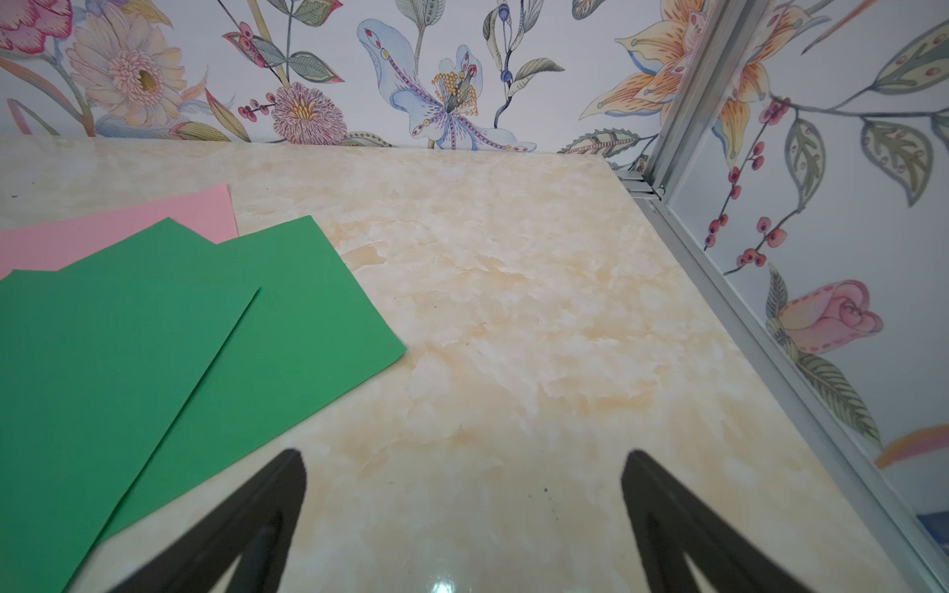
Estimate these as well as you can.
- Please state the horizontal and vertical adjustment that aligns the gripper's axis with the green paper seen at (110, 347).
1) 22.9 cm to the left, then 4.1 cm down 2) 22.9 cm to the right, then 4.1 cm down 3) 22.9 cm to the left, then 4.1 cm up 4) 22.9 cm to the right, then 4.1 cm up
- 1
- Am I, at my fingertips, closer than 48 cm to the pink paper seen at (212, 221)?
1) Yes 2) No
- 1
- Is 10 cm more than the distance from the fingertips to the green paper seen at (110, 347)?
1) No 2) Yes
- 1
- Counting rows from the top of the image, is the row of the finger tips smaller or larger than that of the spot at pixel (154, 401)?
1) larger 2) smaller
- 1
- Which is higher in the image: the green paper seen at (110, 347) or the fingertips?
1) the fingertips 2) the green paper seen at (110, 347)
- 2
